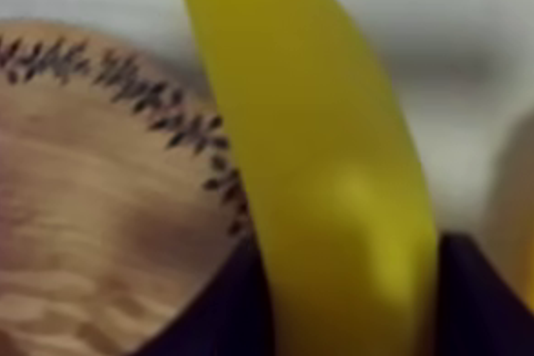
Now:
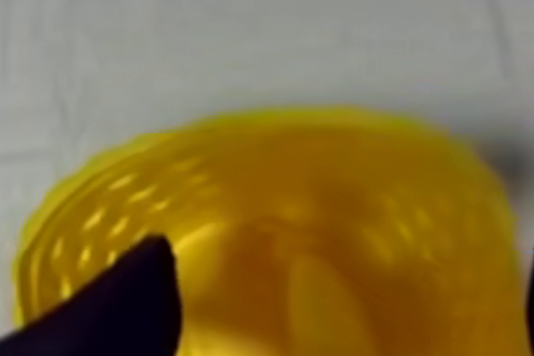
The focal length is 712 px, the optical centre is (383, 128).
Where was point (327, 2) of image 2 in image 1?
out of view
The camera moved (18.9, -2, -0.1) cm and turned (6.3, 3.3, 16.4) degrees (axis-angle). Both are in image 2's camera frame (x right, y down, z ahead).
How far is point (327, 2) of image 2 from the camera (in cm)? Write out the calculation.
In image 1: out of view, so can't triangulate
Depth ≈ 37.4 cm
